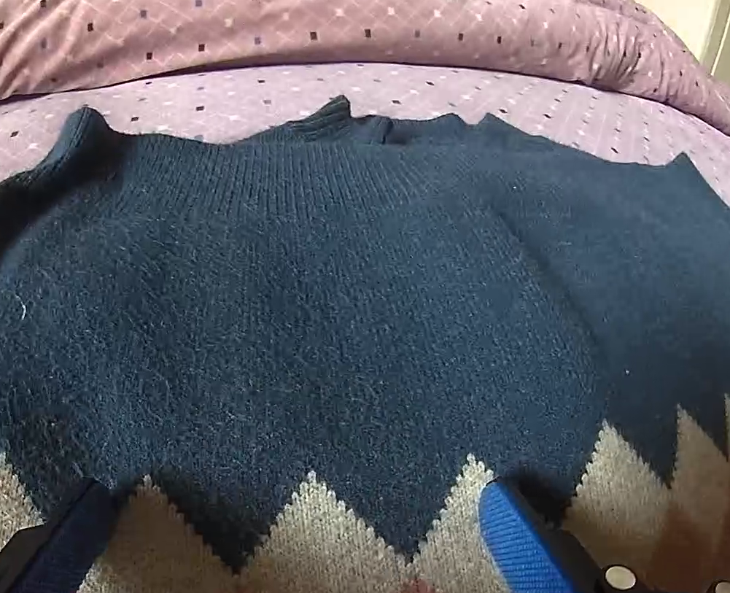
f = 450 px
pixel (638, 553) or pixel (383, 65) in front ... pixel (638, 553)
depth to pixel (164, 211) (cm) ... 17.3
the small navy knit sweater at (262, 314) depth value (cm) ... 14.9
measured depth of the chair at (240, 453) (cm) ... chair not visible
